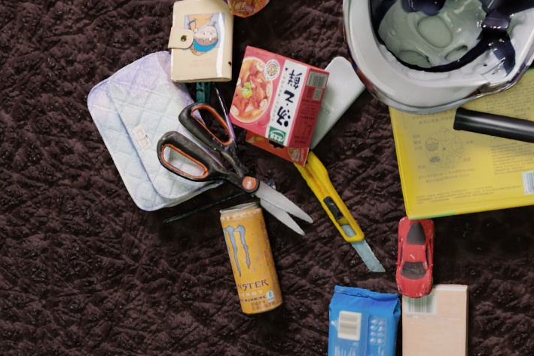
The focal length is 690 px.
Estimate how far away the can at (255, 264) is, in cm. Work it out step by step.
Edges: (238, 204), (264, 312)
True size parallel to the image plane ≈ 15.1 cm
Size in the image = √((264 − 238)² + (312 − 204)²) = 111 px
Distance = focal length × true size ÷ size in the image = 690 × 15.1 ÷ 111 = 93.9 cm
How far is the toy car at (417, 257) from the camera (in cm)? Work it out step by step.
Edges: (416, 219), (413, 298)
True size parallel to the image plane ≈ 10.1 cm
Size in the image = √((416 − 413)² + (298 − 219)²) = 79 px
Distance = focal length × true size ÷ size in the image = 690 × 10.1 ÷ 79 = 88.2 cm
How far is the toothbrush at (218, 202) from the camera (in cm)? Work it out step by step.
Edges: (163, 220), (274, 183)
True size parallel to the image plane ≈ 16.4 cm
Size in the image = √((274 − 163)² + (220 − 183)²) = 117 px
Distance = focal length × true size ÷ size in the image = 690 × 16.4 ÷ 117 = 96.7 cm
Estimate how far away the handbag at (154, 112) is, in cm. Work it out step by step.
Edges: (122, 68), (187, 200)
True size parallel to the image plane ≈ 20.0 cm
Size in the image = √((187 − 122)² + (200 − 68)²) = 147 px
Distance = focal length × true size ÷ size in the image = 690 × 20.0 ÷ 147 = 93.9 cm
